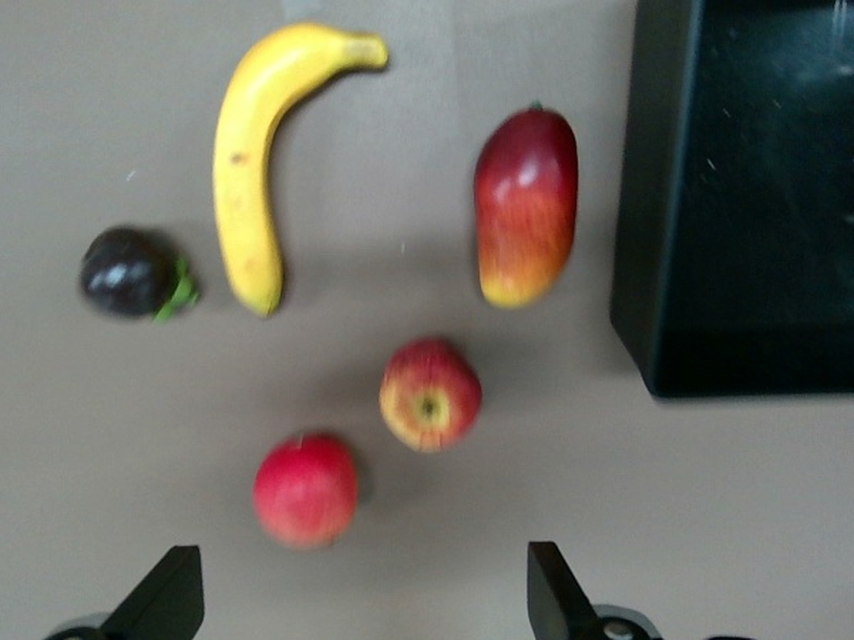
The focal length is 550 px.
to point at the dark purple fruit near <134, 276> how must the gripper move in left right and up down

I'd say 15.9 centimeters to the left and 9.1 centimeters up.

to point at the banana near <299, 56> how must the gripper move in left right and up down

I'd say 5.0 centimeters to the left and 21.8 centimeters up.

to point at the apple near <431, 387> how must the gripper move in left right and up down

I'd say 2.9 centimeters to the right and 1.9 centimeters up.

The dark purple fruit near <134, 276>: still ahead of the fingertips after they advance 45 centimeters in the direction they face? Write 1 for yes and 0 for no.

0

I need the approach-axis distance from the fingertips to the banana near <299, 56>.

Roughly 17.5 centimeters.

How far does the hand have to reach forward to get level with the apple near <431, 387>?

19.9 centimeters or so.

